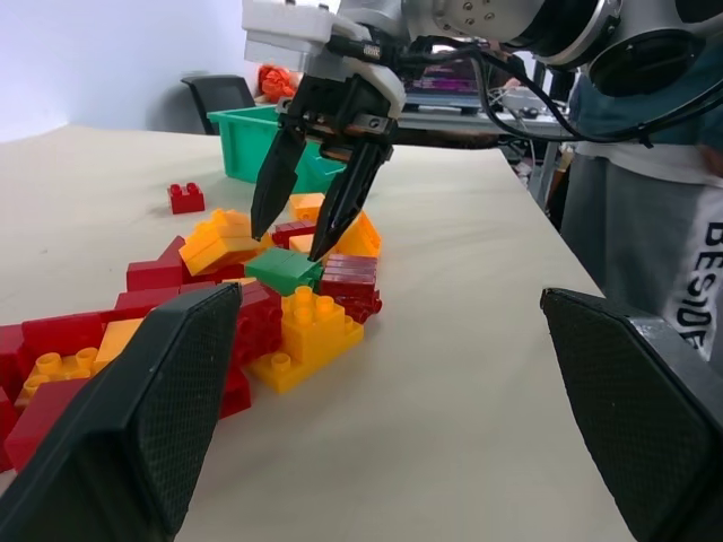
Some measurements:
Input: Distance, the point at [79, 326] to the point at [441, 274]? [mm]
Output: Approx. 225 millimetres
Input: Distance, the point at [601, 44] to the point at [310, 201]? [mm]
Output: Approx. 228 millimetres
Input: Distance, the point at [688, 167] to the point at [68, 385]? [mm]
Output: Approx. 862 millimetres
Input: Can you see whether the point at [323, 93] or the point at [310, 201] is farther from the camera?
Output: The point at [310, 201]
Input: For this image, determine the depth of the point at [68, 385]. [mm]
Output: Approx. 164 millimetres
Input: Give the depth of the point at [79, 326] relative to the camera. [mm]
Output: Approx. 193 millimetres
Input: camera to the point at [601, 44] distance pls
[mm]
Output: Approx. 277 millimetres
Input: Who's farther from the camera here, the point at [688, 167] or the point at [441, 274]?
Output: The point at [688, 167]
